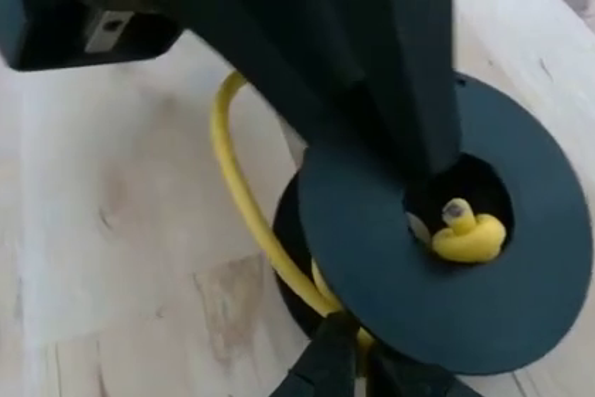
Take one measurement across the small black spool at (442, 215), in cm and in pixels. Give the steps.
True size ≈ 6.0 cm
Endpoints: (354, 135), (567, 330)
Size in the image = √((567 - 354)² + (330 - 135)²) = 289 px
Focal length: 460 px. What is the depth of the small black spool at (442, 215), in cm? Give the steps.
Depth = focal length × true size / size in the image = 460 × 6.0 / 289 = 9.6 cm
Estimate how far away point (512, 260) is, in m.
0.10
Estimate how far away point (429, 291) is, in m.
0.09
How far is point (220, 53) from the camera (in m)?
0.09
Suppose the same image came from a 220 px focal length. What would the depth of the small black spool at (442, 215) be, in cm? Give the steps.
Depth = focal length × true size / size in the image = 220 × 6.0 / 289 = 4.6 cm
